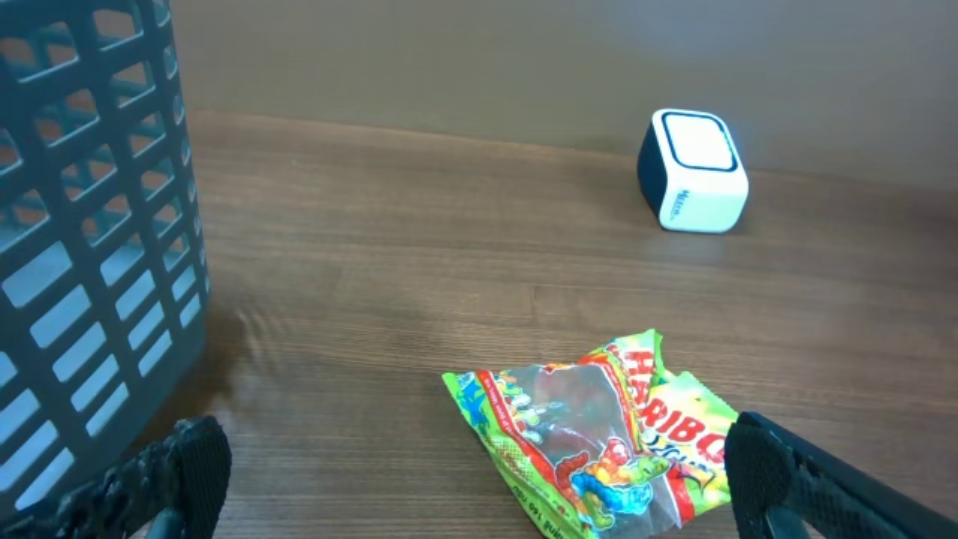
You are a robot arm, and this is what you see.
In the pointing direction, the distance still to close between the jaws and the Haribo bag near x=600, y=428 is 13.1 centimeters.
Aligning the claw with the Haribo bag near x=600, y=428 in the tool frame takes 6.7 centimeters to the right and 12.4 centimeters down.
